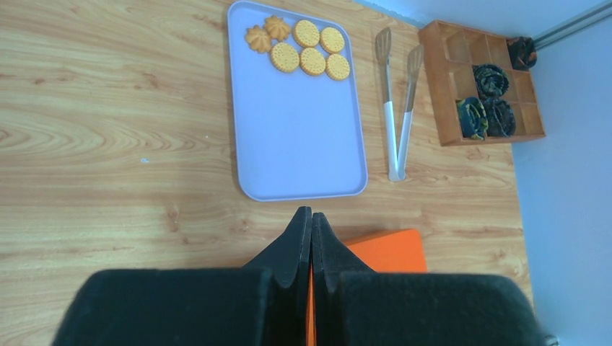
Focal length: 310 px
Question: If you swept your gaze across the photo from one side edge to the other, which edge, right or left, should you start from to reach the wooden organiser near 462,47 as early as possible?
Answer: Right

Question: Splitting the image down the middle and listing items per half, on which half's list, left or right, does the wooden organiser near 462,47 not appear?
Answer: Left

